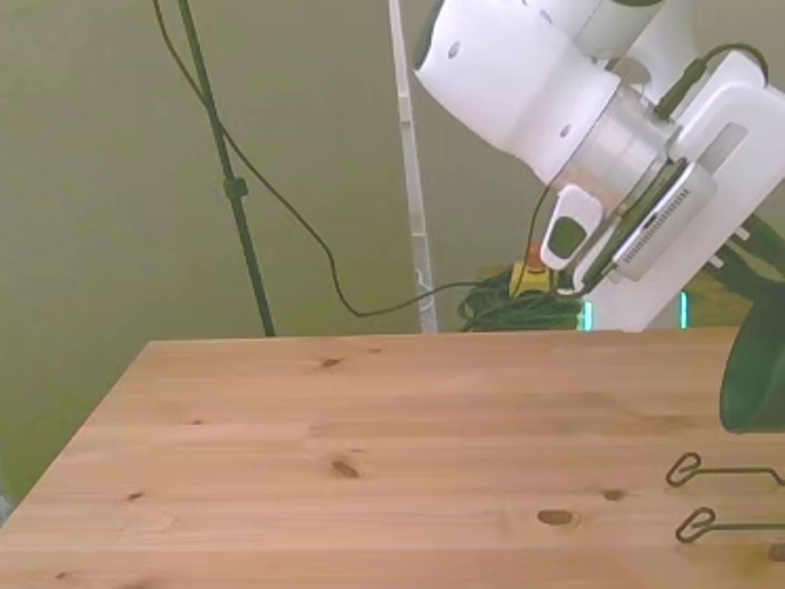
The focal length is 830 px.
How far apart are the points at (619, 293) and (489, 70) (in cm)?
18.5
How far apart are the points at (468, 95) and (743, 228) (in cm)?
21.0
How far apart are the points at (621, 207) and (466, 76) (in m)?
0.14
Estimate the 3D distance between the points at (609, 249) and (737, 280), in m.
0.10
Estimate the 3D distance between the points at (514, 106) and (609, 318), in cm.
17.5
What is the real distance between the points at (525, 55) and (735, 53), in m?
0.13
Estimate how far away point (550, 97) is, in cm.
53.1
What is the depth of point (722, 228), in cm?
57.7
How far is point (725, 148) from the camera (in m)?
0.55
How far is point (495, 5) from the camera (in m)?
0.52
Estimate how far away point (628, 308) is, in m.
0.62
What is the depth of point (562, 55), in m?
0.53
